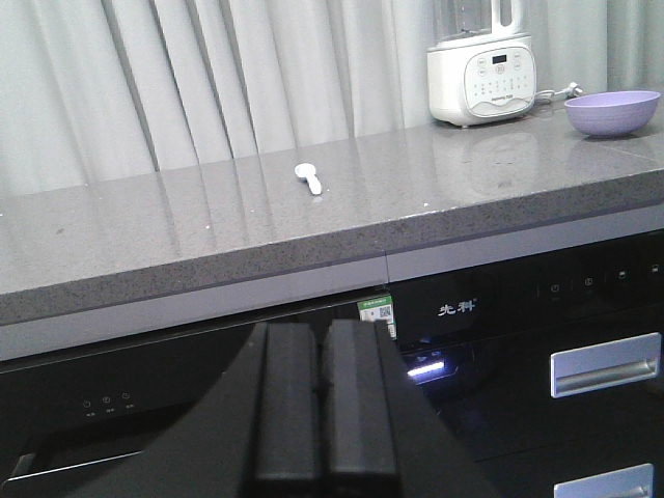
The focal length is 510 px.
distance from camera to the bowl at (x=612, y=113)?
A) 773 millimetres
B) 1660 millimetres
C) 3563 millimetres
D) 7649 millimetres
A)
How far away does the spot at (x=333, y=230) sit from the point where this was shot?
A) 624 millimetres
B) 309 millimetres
A)
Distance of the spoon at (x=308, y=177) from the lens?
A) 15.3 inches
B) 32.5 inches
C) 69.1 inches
B)
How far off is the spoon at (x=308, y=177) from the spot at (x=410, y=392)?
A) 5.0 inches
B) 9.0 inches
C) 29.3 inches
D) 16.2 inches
C)
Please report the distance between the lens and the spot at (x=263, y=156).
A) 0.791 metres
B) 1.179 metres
B)
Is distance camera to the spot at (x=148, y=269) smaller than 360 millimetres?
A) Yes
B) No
B)
